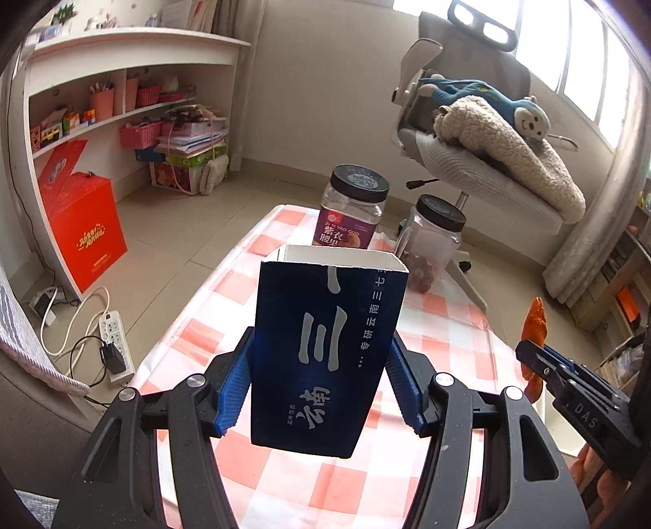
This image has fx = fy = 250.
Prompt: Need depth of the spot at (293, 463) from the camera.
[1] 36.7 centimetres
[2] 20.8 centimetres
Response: 2

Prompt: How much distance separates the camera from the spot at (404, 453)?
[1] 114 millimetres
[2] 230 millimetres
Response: 2

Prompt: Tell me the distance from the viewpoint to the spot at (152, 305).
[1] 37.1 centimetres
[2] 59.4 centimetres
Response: 2

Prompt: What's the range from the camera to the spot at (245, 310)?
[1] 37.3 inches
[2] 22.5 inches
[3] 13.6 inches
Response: 3

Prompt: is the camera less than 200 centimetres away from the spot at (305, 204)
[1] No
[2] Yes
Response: 2

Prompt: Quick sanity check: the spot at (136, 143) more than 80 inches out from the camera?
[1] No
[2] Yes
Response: 1

